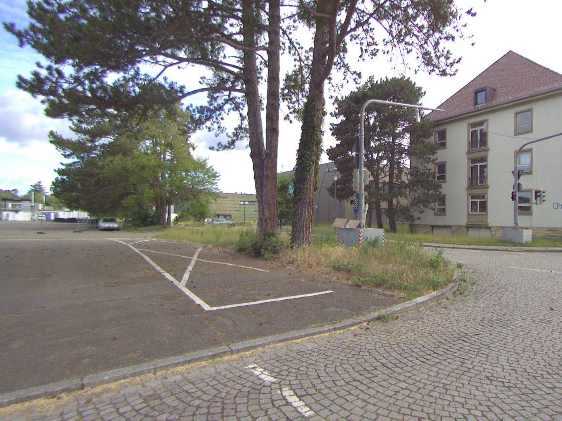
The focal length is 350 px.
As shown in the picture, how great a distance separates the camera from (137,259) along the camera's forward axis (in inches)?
408

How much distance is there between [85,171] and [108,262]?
35.8 metres

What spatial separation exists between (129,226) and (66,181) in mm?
9324

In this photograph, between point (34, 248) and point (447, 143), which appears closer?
point (34, 248)

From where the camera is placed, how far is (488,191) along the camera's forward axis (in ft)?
106

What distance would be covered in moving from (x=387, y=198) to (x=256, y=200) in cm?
2322

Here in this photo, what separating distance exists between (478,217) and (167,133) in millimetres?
36210

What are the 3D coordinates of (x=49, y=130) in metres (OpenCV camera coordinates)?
(-26.14, -8.73, 41.01)

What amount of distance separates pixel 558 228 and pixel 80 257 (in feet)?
109

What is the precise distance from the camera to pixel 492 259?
1238cm

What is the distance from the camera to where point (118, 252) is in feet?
38.3

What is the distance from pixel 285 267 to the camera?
9.24 meters

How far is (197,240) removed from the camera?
17.3 meters

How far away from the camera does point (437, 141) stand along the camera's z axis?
3360 centimetres

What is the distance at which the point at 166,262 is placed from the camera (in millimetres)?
9995

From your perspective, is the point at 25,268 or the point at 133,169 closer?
the point at 25,268

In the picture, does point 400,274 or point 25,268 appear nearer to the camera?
point 400,274

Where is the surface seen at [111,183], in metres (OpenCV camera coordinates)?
(-21.05, -3.21, 44.54)

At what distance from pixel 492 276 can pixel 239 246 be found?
27.0 feet

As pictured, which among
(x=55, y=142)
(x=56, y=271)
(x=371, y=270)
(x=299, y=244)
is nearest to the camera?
(x=371, y=270)

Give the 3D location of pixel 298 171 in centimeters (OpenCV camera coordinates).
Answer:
(65, -134, 1226)

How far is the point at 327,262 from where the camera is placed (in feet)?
31.0

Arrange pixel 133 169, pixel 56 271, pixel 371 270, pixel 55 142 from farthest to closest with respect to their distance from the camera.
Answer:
pixel 55 142
pixel 133 169
pixel 56 271
pixel 371 270
